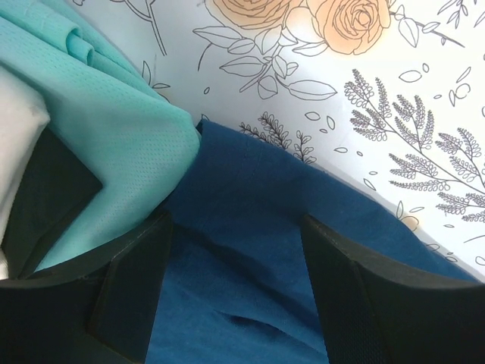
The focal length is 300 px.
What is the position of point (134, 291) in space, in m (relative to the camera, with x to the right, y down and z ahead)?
(-0.035, 0.036, 0.100)

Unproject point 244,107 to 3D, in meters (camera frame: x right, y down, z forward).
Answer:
(0.003, -0.034, 0.131)

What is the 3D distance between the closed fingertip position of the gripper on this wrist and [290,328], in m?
0.074

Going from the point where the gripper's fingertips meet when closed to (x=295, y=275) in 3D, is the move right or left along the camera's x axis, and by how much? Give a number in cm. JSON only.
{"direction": "right", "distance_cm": 3.4}

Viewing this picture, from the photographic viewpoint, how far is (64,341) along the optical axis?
6.4 cm

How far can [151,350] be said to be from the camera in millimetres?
192

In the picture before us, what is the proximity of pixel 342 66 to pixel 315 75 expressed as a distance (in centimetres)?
1.1

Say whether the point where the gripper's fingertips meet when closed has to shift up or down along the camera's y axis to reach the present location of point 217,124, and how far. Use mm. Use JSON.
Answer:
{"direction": "up", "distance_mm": 43}

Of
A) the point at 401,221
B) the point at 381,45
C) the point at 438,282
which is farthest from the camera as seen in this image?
the point at 401,221

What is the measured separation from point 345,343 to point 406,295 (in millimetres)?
41

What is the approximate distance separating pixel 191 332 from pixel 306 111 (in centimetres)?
14.6

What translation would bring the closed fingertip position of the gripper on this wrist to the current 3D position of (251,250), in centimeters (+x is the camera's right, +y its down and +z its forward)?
(0.9, 1.5, 0.4)

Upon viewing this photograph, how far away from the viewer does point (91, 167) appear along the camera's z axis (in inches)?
5.05

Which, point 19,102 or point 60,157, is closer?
point 19,102

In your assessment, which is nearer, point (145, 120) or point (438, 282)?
point (438, 282)

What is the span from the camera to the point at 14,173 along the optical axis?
10.4 cm

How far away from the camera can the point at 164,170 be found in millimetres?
116

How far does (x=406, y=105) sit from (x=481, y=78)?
0.029m

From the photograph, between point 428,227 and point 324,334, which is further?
point 428,227

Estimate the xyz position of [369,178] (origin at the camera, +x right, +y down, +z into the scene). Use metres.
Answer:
(0.064, -0.003, 0.143)

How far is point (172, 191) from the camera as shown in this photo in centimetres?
12.9

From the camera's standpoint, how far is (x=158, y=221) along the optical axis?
0.131 m

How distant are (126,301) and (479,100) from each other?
159mm

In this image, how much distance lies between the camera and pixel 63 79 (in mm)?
98

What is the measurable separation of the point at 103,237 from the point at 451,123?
16.5 cm

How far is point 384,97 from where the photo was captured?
12.6 centimetres

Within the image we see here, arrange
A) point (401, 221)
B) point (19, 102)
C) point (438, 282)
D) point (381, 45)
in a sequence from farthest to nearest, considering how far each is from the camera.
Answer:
point (401, 221) → point (381, 45) → point (19, 102) → point (438, 282)
